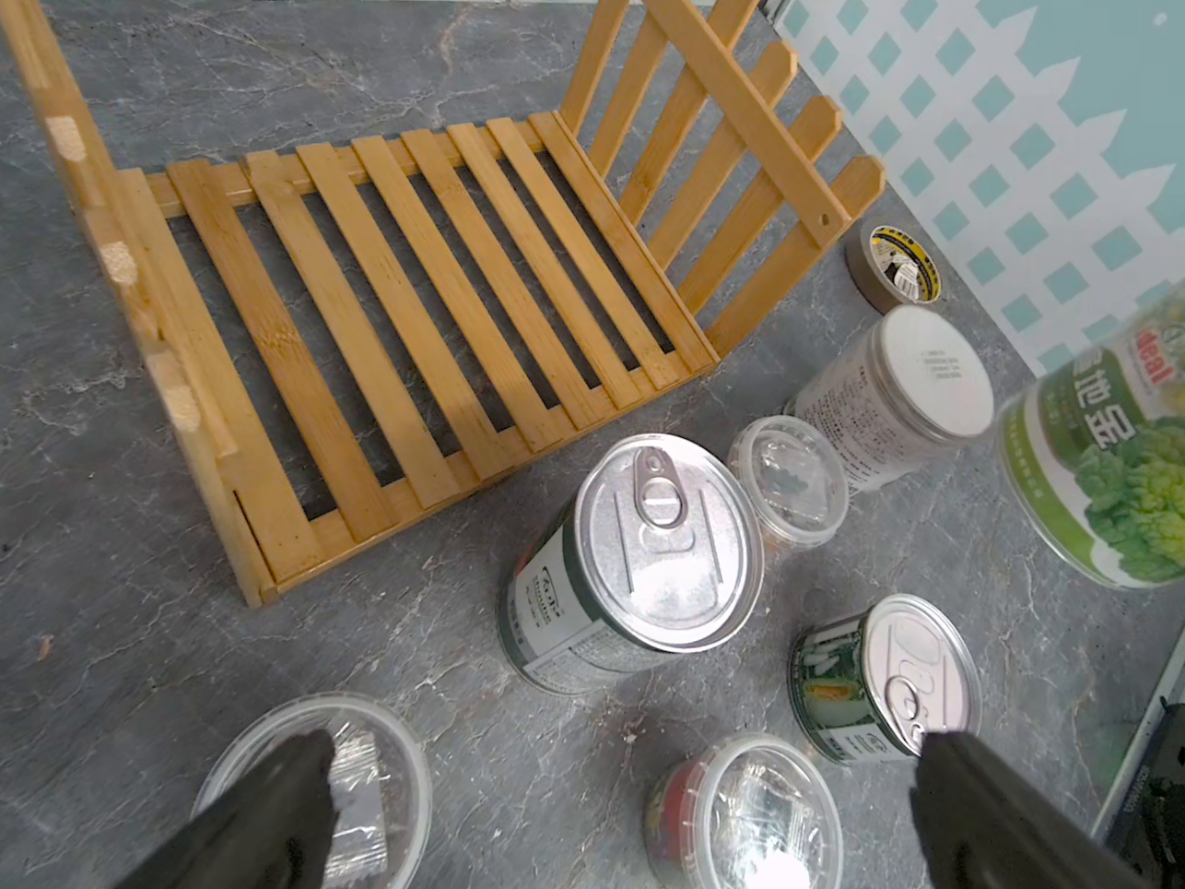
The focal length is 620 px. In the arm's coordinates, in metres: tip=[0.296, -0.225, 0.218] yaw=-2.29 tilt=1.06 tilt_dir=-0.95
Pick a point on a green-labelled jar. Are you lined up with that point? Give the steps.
Green-labelled jar: pixel (1141, 461)
Spot straight below the gripper: (435, 805)
Error right in the picture ≈ 0.190 m
Error up in the picture ≈ 0.091 m
Picture right, in the arm's axes = (cos(yaw), sin(yaw)) = (cos(-2.29), sin(-2.29)) = (-0.659, -0.752)
Picture up, in the arm's axes = (-sin(yaw), cos(yaw)) = (0.752, -0.659)
Move = error right · picture right + error up · picture up = 0.190 · (-0.659, -0.752) + 0.091 · (0.752, -0.659) = (-0.057, -0.203) m
Goal = tip + move = (0.296, -0.225) + (-0.057, -0.203) = (0.239, -0.428) m
Length of the move = √((-0.057)² + (-0.203)²) = 0.211 m
Lined up (within 0.02 m)? 0.211 ≥ 0.02, so no
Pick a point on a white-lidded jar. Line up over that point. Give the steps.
White-lidded jar: pixel (901, 397)
Spot straight below the gripper: (435, 805)
Error right in the picture ≈ 0.213 m
Error up in the picture ≈ 0.184 m
Picture right, in the arm's axes = (cos(yaw), sin(yaw)) = (cos(-2.29), sin(-2.29)) = (-0.659, -0.752)
Picture up, in the arm's axes = (-sin(yaw), cos(yaw)) = (0.752, -0.659)
Move = error right · picture right + error up · picture up = 0.213 · (-0.659, -0.752) + 0.184 · (0.752, -0.659) = (-0.002, -0.281) m
Goal = tip + move = (0.296, -0.225) + (-0.002, -0.281) = (0.294, -0.506) m
Length of the move = √((-0.002)² + (-0.281)²) = 0.281 m
Lined up before the move (within 0.02 m)? 0.281 ≥ 0.02, so no
